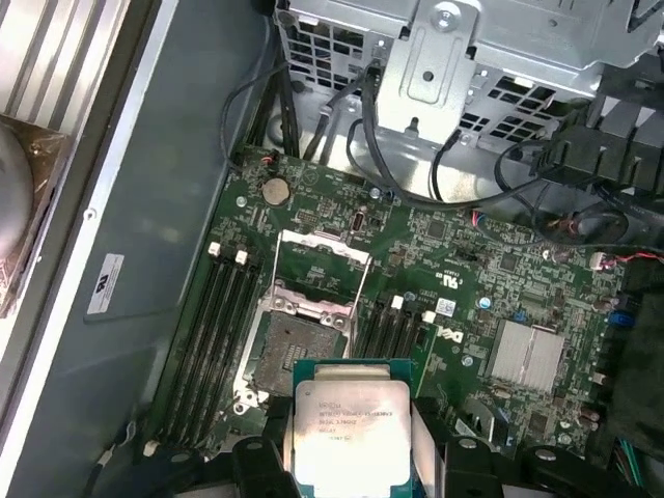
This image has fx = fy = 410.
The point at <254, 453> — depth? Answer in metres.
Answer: 0.105 metres.
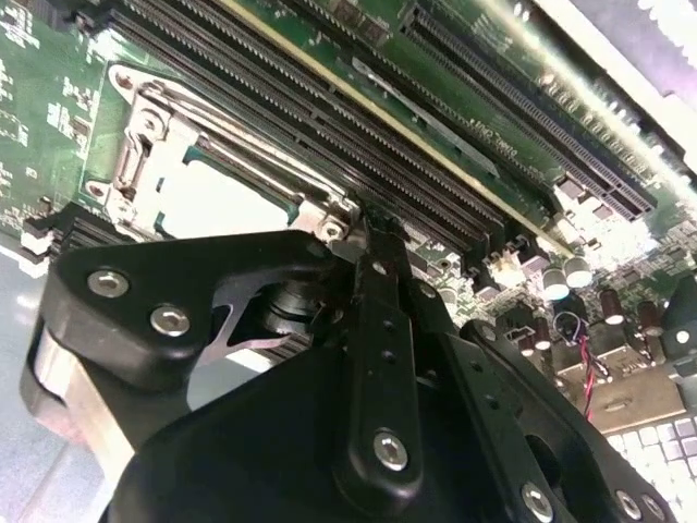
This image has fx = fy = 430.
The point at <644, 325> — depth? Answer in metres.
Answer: 0.159 metres.
